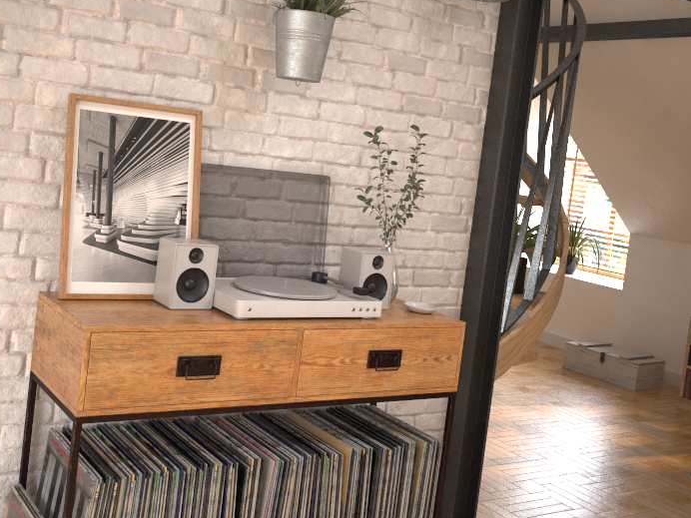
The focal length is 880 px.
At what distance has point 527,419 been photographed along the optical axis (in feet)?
17.8

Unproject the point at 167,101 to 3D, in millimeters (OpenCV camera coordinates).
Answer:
(-549, -485, 2685)

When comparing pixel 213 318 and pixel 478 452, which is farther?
pixel 478 452

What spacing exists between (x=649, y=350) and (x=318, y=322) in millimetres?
5114

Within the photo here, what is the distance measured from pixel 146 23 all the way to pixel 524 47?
1543 mm

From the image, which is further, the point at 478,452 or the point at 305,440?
the point at 478,452

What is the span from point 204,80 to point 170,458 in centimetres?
114

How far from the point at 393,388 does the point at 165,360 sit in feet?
2.57

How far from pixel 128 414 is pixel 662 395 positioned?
508cm

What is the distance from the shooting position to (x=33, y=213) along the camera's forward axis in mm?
2516

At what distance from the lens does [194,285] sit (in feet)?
8.37

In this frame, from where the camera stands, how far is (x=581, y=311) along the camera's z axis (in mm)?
7603

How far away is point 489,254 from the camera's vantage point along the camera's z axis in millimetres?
3503

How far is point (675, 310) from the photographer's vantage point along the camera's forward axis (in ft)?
22.5

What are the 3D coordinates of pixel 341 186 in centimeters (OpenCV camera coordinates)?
(-2, -26, 310)

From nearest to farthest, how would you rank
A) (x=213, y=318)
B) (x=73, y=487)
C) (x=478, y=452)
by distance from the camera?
(x=73, y=487) → (x=213, y=318) → (x=478, y=452)

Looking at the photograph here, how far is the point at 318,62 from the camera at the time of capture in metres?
2.67

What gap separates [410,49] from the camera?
3168 millimetres

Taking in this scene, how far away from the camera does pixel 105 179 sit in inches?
100

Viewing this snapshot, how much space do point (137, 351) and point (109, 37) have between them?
37.0 inches

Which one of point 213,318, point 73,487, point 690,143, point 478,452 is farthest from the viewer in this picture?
point 690,143

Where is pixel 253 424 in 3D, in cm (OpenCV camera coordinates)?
(-30, 53, 288)

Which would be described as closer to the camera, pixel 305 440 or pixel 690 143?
pixel 305 440
